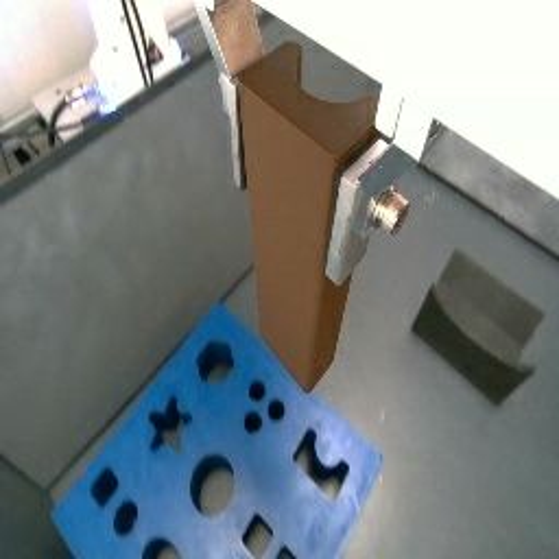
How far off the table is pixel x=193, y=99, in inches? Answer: 5.7
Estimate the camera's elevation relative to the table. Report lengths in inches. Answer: 15.8
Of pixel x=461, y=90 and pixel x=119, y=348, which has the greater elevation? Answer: pixel x=461, y=90
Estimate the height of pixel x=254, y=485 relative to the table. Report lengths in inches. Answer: 1.9
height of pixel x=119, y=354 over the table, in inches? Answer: 1.3
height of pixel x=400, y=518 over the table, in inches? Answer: 0.0
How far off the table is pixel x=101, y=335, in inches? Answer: 2.1
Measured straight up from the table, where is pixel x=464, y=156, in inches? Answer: 1.4
